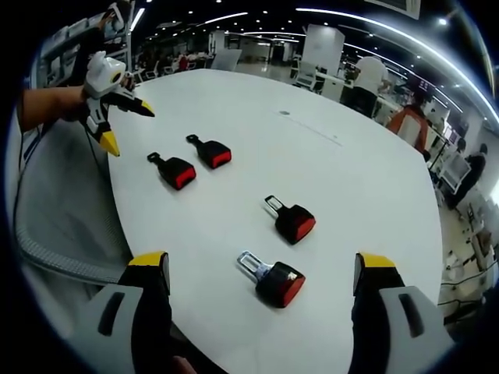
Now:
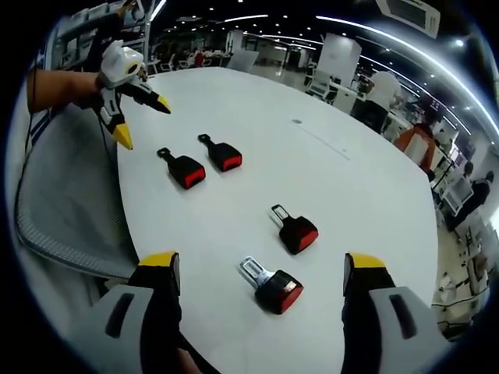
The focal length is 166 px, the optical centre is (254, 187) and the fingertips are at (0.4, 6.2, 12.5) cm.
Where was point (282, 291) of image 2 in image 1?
[283, 284]
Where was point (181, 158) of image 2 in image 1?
[170, 160]
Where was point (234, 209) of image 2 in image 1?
[227, 205]
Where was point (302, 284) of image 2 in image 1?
[304, 275]
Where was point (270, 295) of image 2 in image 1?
[271, 288]
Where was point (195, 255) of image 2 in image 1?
[190, 254]
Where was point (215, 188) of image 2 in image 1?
[207, 186]
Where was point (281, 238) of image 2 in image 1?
[278, 229]
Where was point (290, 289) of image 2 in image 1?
[291, 280]
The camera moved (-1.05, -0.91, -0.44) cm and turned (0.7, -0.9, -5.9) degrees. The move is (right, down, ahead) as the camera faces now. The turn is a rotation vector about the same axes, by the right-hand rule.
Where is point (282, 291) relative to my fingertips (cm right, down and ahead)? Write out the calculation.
Match in image 1: (283, 284)
Lens distortion: too large to triangulate
Depth ≈ 17.1 cm
Right of the camera ≈ 3.4 cm
Down from the camera ≈ 12.7 cm
From the fingertips = (right, down, depth) − fingertips = (3.4, 12.7, 17.1) − (0.4, 6.2, 12.5) = (3.0, 6.5, 4.6) cm
Is that point where the fingertips would close? no
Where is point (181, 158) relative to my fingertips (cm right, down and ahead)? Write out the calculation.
Match in image 1: (170, 160)
Lens distortion: small
Corrected for the turn = (170, 160) rotated by (-0.7, 0.9, 5.9) degrees = (176, 154)
Shift in x = 176 − 181 = -5 px, too small to triangulate
Depth ≈ 30.7 cm
Right of the camera ≈ -14.6 cm
Down from the camera ≈ -5.7 cm
From the fingertips = (right, down, depth) − fingertips = (-14.6, -5.7, 30.7) − (0.4, 6.2, 12.5) = (-15.0, -11.9, 18.2) cm
Is that point where the fingertips would close? no
